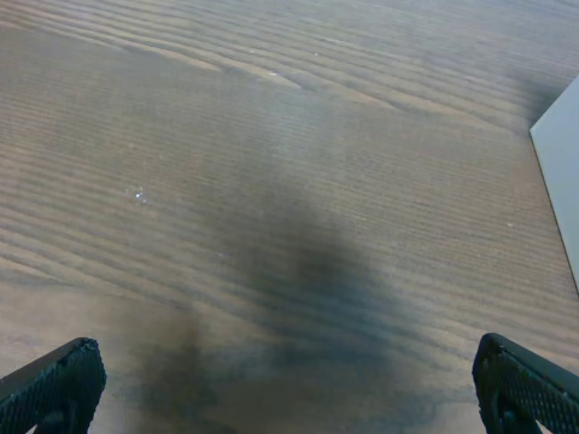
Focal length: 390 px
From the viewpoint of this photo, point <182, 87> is 27.7 cm away.
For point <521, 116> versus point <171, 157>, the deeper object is point <521, 116>.
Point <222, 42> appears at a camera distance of 30.9 cm.
